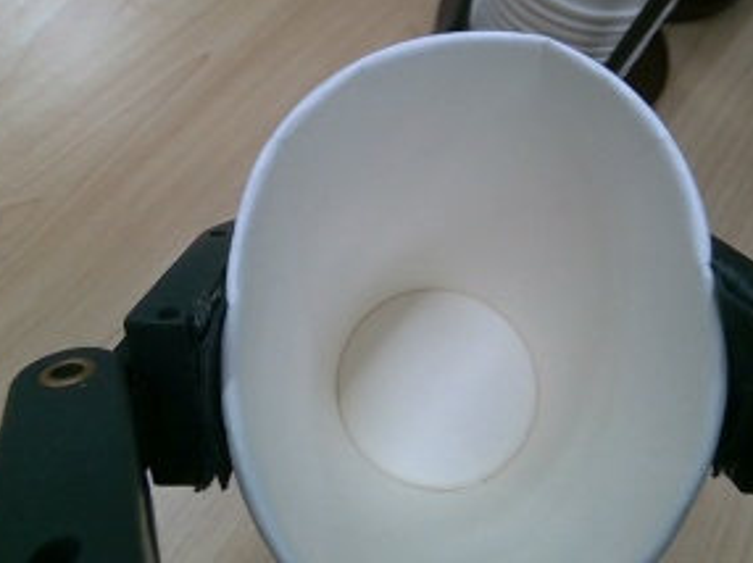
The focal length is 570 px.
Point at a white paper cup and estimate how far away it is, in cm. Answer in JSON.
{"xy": [475, 372], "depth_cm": 14.3}
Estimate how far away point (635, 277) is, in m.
0.091
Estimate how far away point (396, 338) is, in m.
0.152
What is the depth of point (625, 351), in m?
0.092
